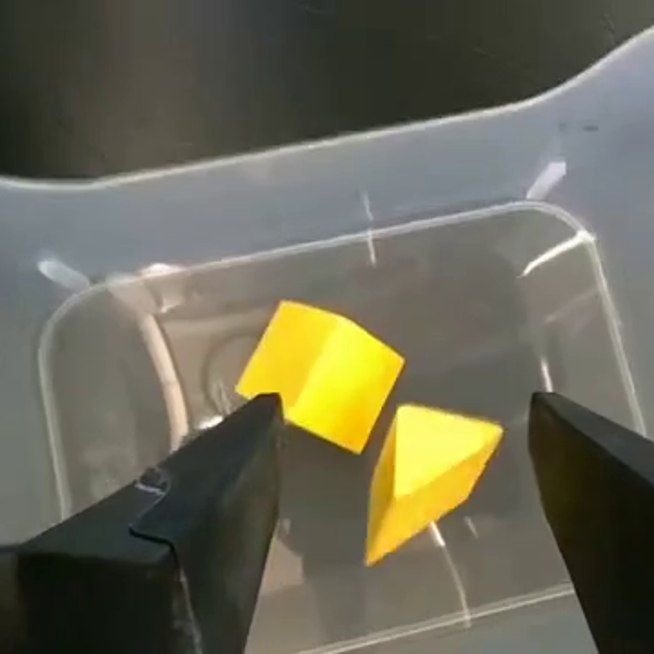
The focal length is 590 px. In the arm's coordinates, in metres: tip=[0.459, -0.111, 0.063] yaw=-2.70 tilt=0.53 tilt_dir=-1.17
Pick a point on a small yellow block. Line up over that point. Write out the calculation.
Small yellow block: pixel (324, 364)
Going straight down, the gripper lands at: (391, 424)
Offset right in the picture ≈ -0.020 m
Offset up in the picture ≈ 0.016 m
Picture right, in the arm's axes = (cos(yaw), sin(yaw)) = (cos(-2.70), sin(-2.70)) = (-0.904, -0.427)
Picture up, in the arm's axes = (-sin(yaw), cos(yaw)) = (0.427, -0.904)
Move = offset right * picture right + offset up * picture up = -0.020 * (-0.904, -0.427) + 0.016 * (0.427, -0.904) = (0.025, -0.006) m
Target = tip + move = (0.459, -0.111) + (0.025, -0.006) = (0.484, -0.117) m
Distance to move = sqrt(0.025^2 + (-0.006)^2) = 0.026 m
Lined up to begin with (within 0.02 m)? 0.026 >= 0.02, so no
